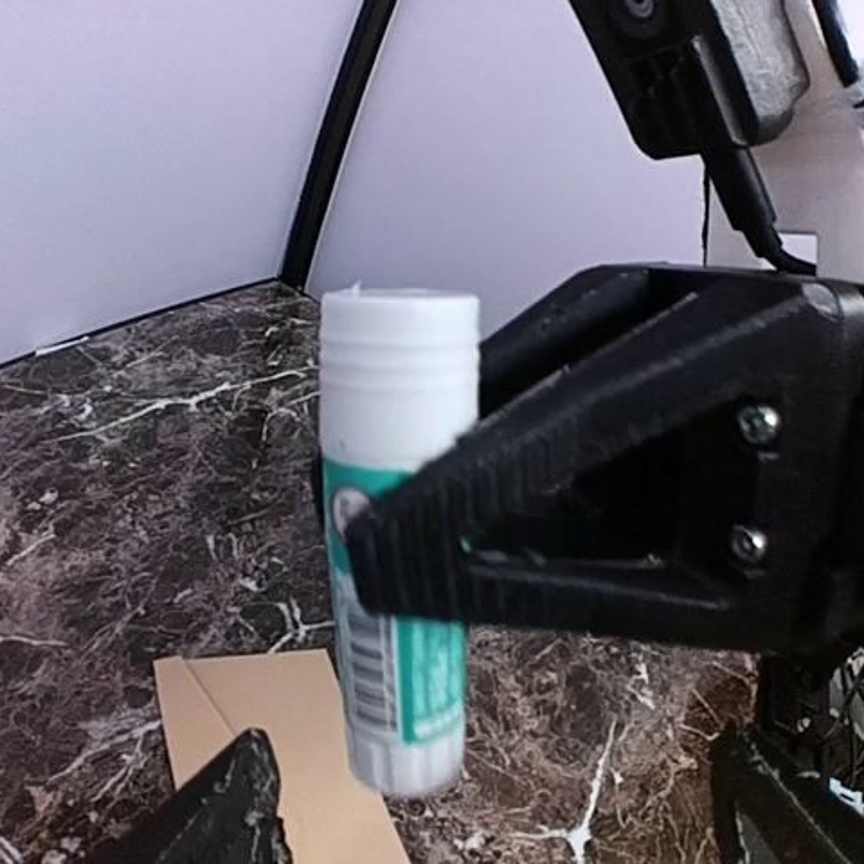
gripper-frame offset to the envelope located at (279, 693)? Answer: left 123 mm, then down 185 mm, then forward 175 mm
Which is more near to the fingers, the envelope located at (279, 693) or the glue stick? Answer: glue stick
